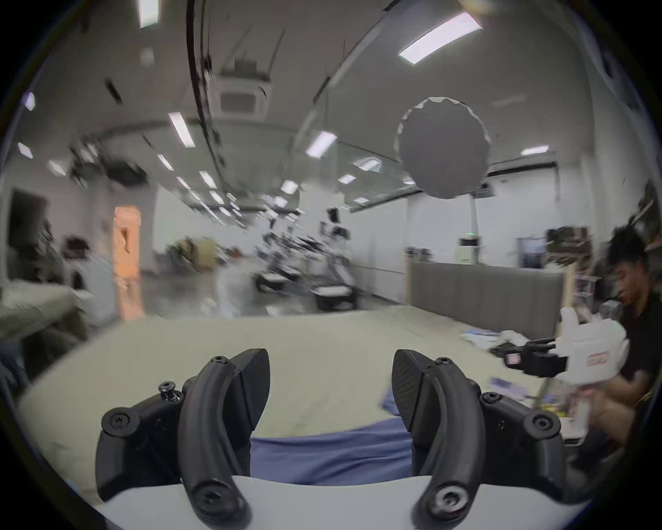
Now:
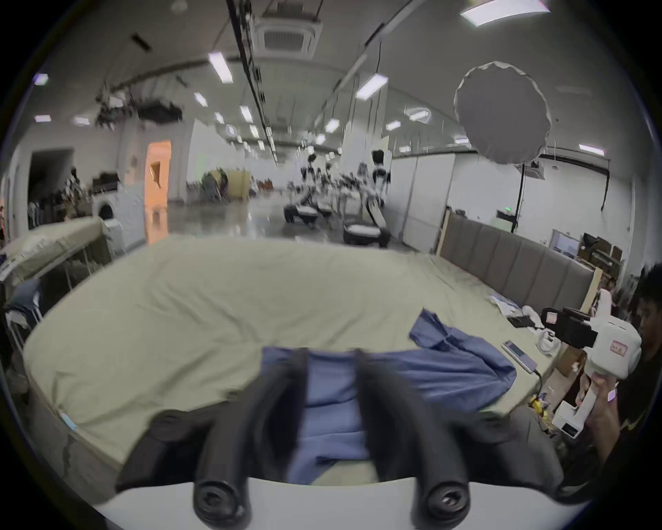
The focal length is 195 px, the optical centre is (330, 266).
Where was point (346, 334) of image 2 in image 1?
[313, 416]
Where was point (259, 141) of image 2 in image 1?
[221, 207]
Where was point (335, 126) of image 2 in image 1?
[291, 187]
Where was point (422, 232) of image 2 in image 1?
[389, 281]
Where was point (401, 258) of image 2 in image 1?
[369, 319]
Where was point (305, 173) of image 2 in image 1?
[267, 240]
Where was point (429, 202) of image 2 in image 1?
[390, 251]
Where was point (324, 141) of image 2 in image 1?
[283, 203]
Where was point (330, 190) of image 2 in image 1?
[295, 253]
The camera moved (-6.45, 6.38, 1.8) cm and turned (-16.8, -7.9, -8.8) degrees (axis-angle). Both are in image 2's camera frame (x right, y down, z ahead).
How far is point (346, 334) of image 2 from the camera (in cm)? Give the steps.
Match in image 1: (313, 416)
Lens distortion: too large to triangulate
Depth by eye: about 44.1 cm
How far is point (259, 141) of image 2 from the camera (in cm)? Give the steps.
Match in image 1: (221, 207)
Lens distortion: too large to triangulate
Depth by eye: about 663.2 cm
